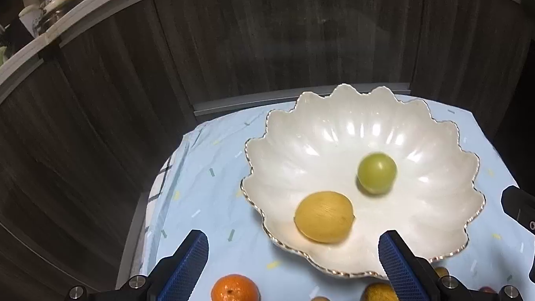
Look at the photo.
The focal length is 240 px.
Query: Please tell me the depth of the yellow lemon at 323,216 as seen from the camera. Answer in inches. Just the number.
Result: 8.9
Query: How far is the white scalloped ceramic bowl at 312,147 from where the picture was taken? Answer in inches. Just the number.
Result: 13.6
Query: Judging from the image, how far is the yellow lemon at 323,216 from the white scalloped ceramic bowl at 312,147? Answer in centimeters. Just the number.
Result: 14.1
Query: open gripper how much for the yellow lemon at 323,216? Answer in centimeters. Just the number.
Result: 5.7
